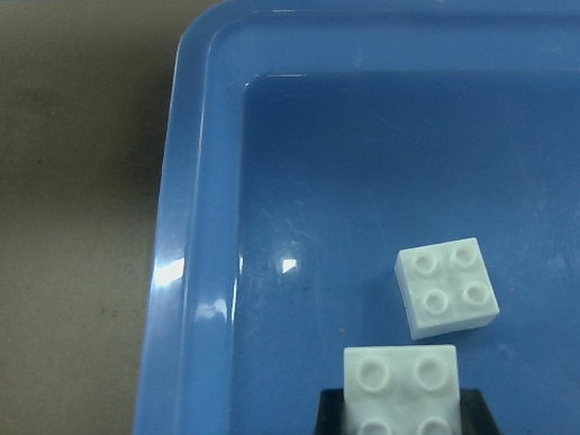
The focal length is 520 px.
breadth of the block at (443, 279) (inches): 1.3
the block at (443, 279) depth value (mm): 201
